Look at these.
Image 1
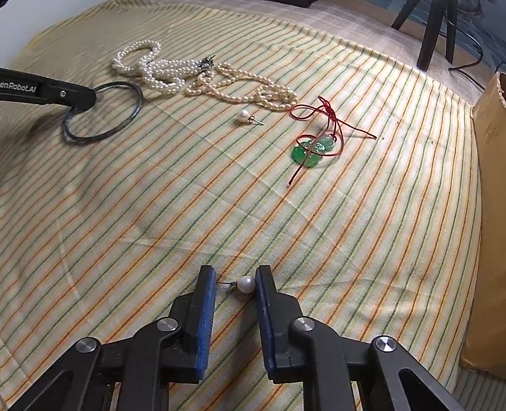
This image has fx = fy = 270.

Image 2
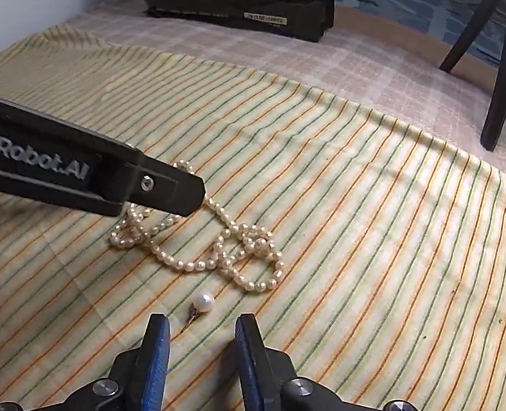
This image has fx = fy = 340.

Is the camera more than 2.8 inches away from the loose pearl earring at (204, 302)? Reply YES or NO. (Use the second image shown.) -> YES
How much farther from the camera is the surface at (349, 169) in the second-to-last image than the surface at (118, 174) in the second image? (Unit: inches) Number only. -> 3.2
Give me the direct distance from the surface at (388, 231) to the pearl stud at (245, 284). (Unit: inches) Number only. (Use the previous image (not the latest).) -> 3.3
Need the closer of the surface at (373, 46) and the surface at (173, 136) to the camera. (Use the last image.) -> surface at (173, 136)
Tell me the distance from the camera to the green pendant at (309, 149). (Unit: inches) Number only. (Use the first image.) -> 6.4
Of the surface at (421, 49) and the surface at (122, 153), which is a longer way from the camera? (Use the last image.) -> surface at (421, 49)
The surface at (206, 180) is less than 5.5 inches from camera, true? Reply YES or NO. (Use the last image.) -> NO
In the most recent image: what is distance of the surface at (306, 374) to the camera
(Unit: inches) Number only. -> 4.5
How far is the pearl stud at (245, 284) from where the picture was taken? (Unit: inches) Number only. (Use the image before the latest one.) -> 4.7
